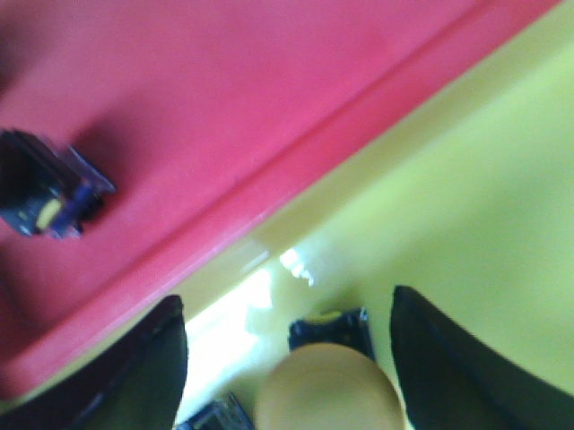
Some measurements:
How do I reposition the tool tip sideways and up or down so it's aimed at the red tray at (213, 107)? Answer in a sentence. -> Correction is 1.5 inches left and 1.6 inches up.
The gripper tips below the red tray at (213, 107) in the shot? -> Yes.
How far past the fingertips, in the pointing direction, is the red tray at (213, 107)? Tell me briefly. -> 4.4 inches ahead.
